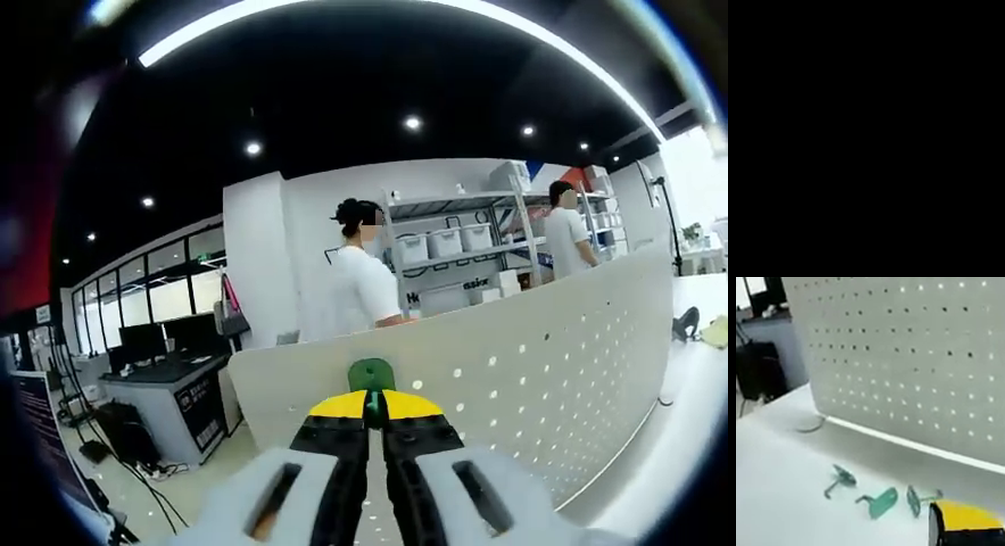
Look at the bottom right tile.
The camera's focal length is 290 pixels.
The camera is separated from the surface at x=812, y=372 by 52.5 cm.
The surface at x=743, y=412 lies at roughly 261.1 cm from the camera.
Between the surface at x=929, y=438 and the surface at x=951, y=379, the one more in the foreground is the surface at x=951, y=379.
